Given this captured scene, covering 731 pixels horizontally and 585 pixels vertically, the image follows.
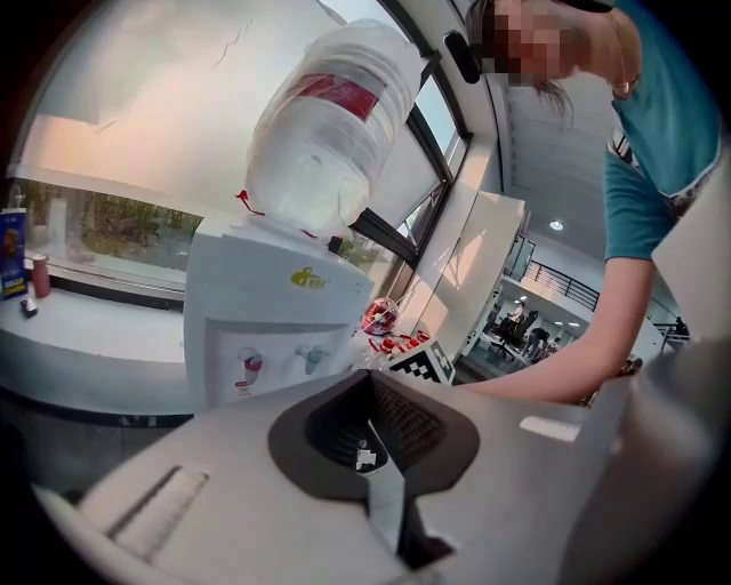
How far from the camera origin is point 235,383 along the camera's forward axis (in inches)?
9.52

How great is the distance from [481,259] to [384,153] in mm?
1272

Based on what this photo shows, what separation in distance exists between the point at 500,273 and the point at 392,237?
2.860ft

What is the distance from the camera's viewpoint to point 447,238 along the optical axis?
140.7 cm

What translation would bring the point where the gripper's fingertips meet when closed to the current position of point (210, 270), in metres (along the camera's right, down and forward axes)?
(-0.172, -0.074, 0.034)

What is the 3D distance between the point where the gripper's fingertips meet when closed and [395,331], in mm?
1404

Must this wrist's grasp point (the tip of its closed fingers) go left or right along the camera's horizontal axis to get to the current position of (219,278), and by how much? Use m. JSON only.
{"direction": "left", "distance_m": 0.167}

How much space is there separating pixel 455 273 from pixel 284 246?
1403 millimetres

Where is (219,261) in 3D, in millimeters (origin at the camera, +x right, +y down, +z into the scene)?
(-154, -30, 148)

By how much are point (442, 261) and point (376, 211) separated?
2.301 feet

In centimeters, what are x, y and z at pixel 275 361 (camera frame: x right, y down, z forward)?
(-17.1, 13.4, 28.8)

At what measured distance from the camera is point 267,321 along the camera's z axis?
0.705ft

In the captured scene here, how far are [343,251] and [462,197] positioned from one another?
1.198 meters

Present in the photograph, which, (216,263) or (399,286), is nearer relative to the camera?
(216,263)

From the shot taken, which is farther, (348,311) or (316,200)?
(348,311)

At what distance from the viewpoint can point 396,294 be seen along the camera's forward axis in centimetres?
162.5

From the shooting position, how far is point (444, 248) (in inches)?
55.55

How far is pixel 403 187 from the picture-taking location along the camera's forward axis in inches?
47.68

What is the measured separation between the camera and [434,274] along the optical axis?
143.8 centimetres

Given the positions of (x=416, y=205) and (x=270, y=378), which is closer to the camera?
(x=270, y=378)

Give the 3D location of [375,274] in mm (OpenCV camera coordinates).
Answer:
(82, -160, 1787)

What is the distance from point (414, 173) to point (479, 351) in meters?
2.797

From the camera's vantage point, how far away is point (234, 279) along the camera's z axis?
16.5 centimetres

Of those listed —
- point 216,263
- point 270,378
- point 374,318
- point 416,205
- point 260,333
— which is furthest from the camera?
point 416,205

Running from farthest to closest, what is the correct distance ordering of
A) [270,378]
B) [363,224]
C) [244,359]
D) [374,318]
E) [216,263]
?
[374,318] → [363,224] → [270,378] → [244,359] → [216,263]

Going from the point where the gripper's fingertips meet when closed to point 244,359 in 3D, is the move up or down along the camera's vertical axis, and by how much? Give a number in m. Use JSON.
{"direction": "down", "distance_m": 0.045}

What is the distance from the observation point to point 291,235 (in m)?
0.257
